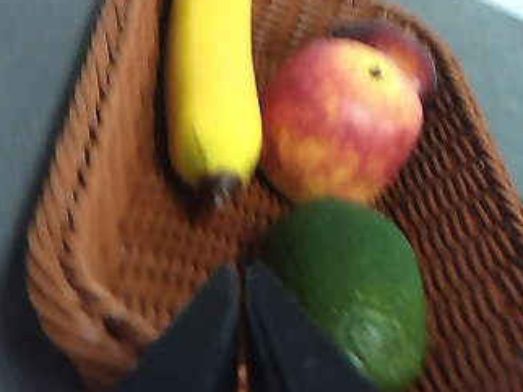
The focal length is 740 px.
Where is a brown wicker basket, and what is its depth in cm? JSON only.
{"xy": [119, 256], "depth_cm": 25.9}
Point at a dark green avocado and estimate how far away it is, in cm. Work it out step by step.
Pixel: (356, 290)
Opposite edges: (295, 206), (426, 353)
Size in pixels = sqrt((426 - 295)^2 + (353 - 206)^2) = 197 px
True size ≈ 6.4 cm
Distance = focal length * true size / size in pixels = 740 * 6.4 / 197 = 24.0 cm
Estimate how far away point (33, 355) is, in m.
0.225
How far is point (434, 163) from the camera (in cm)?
36.4
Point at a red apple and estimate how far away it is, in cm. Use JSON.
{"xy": [340, 119], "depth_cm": 29.9}
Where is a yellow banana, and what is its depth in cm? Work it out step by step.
Pixel: (211, 28)
Opposite edges: (169, 13), (252, 11)
Size in pixels = sqrt((252 - 169)^2 + (13 - 11)^2) = 83 px
True size ≈ 3.8 cm
Distance = focal length * true size / size in pixels = 740 * 3.8 / 83 = 33.9 cm
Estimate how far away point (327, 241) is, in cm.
24.4
